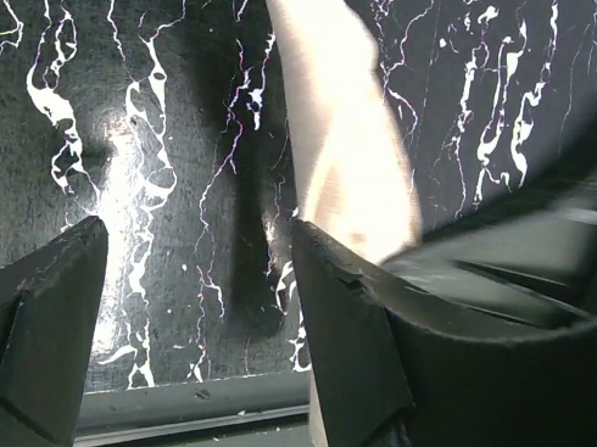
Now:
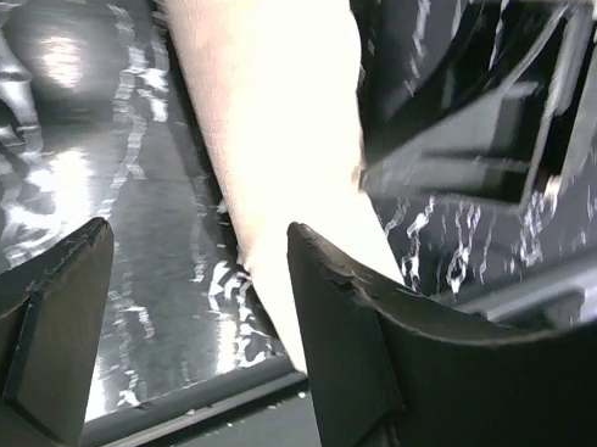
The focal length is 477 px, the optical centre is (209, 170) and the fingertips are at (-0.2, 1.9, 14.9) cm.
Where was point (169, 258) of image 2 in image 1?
[249, 248]
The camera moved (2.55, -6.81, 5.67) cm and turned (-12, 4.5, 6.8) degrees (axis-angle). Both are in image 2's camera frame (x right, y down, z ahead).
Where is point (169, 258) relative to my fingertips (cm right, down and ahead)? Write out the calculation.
Same point in image 1: (249, 248)
Lens distortion: small
With the camera's turn undone = (249, 248) rotated by (12, -4.5, -6.8) degrees = (214, 144)
Shift in y = 144 − 258 = -114 px
Pixels from centre = 144 − 170 = -26 px
Depth = (focal length × move down − pixels from centre × move ahead) ÷ shift = (477 × (-6.81) − (-26) × 5.67) ÷ (-114) = (-3248.37 − (-147.42)) ÷ (-114) = -3100.95 ÷ (-114) = 27.2 cm
Right of the camera = (x − centre x) × depth ÷ focal length = (169 − 209) × 27.2 ÷ 477 = -2.3 cm
Down from the camera = (y − centre y) × depth ÷ focal length = (258 − 170) × 27.2 ÷ 477 = 5.0 cm
Offset = (right, down, depth) − fingertips = (-2.3, 5.0, 27.2) − (-0.2, 1.9, 14.9) = (-2.1, 3.1, 12.3) cm
If I closed now, would that point be between the fingertips? no
